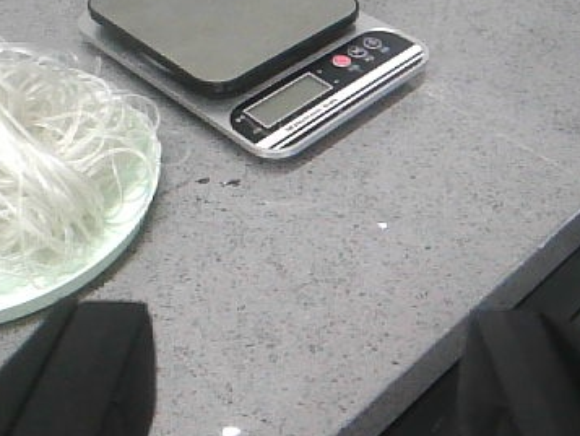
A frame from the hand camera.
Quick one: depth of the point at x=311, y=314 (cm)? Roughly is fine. It's about 38 centimeters away.
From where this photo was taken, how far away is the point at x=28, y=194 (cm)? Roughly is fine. The point at x=28, y=194 sits about 37 centimeters away.
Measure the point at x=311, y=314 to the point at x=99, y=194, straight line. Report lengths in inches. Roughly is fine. Approximately 5 inches.
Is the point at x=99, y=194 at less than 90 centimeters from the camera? Yes
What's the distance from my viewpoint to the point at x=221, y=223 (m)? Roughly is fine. The point at x=221, y=223 sits about 0.43 meters away.
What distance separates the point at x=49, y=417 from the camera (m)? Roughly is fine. 0.09 meters or so.
